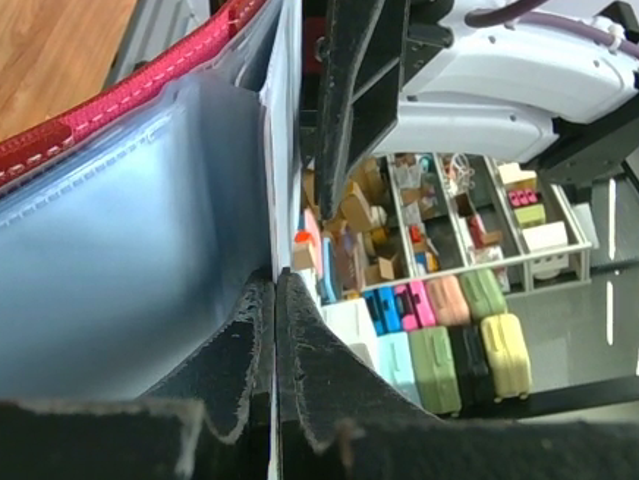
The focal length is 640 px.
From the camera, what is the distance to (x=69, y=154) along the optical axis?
0.318 ft

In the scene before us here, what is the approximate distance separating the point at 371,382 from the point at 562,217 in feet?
16.37

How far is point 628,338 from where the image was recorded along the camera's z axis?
14.936ft

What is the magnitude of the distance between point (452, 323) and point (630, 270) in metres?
1.70

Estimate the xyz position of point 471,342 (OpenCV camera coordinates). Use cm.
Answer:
(91.6, 62.1, 395.2)

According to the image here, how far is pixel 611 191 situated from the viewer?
517.0 cm

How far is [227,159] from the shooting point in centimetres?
12.1

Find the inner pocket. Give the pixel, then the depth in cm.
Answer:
(60,247), 10.0 cm

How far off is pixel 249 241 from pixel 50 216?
0.04 metres

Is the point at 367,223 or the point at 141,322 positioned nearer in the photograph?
the point at 141,322

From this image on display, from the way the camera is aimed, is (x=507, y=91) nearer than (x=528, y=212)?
Yes

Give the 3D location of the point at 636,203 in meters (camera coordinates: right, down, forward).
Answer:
(2.469, -0.291, 5.064)

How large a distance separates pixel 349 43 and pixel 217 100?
79mm

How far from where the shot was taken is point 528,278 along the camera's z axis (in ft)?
15.55

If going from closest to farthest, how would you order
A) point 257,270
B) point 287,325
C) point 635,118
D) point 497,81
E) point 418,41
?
point 287,325, point 257,270, point 418,41, point 497,81, point 635,118

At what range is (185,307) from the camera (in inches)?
5.00

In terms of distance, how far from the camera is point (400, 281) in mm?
4438

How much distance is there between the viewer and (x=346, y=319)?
3767mm
